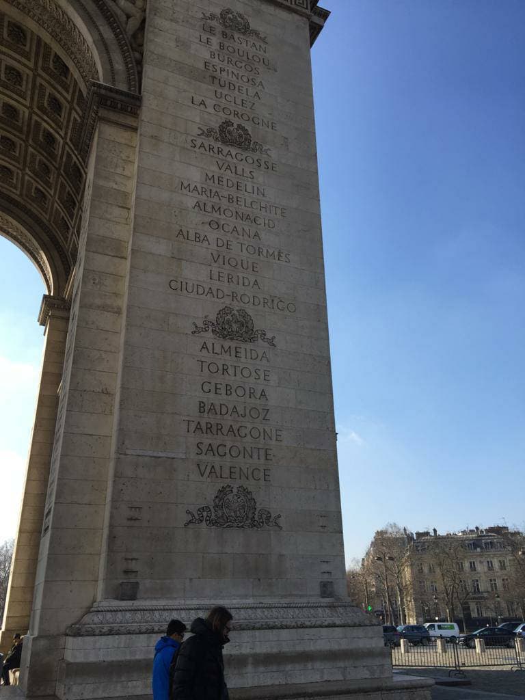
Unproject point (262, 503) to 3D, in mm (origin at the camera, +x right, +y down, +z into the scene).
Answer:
(-8, 3556, 13273)

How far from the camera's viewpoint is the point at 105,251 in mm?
14344

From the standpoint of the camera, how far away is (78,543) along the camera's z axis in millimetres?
11773

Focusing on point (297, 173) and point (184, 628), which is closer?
point (184, 628)

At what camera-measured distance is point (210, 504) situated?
12688 mm

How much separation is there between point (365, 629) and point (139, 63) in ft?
53.7

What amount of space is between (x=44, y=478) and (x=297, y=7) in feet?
64.7

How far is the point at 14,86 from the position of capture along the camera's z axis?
20.9 meters

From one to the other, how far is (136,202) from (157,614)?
951 centimetres

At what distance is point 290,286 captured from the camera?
52.6 ft

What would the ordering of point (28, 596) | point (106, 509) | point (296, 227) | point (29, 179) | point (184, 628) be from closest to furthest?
point (184, 628)
point (106, 509)
point (296, 227)
point (28, 596)
point (29, 179)

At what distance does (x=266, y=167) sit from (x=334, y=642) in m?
12.8

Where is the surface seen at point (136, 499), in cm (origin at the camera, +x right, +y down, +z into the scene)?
(-263, 311, 1194)

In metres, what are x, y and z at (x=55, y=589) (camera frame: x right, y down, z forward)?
(-4.09, 4.73, 11.32)

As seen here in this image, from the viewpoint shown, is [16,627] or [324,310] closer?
[324,310]

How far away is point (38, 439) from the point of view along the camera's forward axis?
73.5 ft

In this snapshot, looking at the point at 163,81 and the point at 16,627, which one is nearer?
the point at 163,81

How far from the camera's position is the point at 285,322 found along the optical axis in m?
15.5

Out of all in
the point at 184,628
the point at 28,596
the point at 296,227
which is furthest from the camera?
the point at 28,596

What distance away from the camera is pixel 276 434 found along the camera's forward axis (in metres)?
14.1

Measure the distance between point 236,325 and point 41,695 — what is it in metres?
8.87

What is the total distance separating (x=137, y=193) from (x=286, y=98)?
23.3 feet

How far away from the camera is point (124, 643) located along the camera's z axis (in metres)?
10.4
